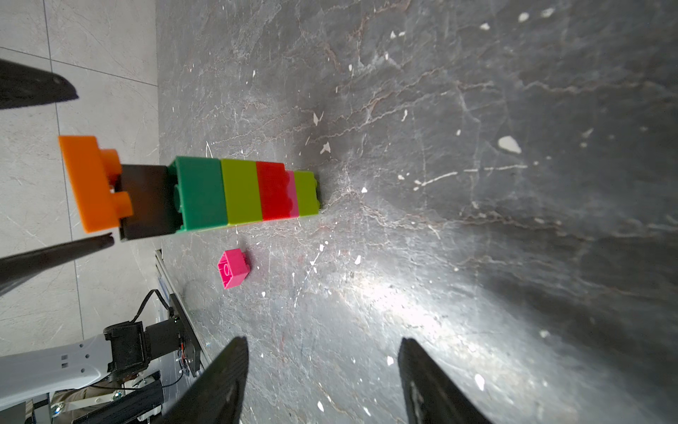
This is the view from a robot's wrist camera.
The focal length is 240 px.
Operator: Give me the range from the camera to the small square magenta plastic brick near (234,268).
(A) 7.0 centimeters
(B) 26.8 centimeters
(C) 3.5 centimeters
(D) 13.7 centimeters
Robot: (B)
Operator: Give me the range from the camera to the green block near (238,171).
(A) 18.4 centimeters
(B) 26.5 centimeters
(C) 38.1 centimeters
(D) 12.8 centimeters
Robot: (D)
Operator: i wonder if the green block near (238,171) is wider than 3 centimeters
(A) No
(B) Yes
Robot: (A)
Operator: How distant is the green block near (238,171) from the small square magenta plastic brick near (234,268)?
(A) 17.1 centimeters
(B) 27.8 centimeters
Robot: (A)
